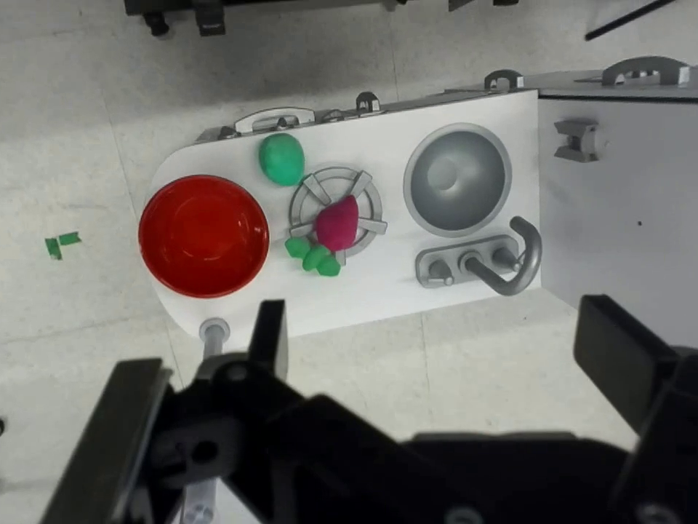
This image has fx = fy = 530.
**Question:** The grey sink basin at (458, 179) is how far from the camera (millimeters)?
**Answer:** 809

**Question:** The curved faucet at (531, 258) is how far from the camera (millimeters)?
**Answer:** 796

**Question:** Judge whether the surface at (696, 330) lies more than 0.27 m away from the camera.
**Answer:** Yep.

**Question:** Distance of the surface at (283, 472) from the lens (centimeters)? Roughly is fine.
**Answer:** 9

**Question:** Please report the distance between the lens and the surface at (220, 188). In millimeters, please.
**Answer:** 677

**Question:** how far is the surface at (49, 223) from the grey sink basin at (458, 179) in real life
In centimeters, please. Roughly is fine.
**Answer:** 85

